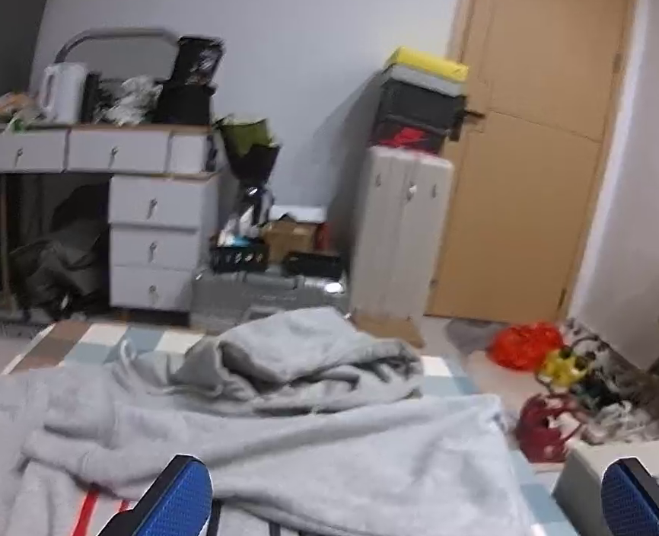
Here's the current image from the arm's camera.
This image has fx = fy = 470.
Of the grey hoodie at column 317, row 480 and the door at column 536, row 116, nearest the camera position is the grey hoodie.
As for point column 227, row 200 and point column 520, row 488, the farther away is point column 227, row 200.
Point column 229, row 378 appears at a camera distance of 0.469 m.
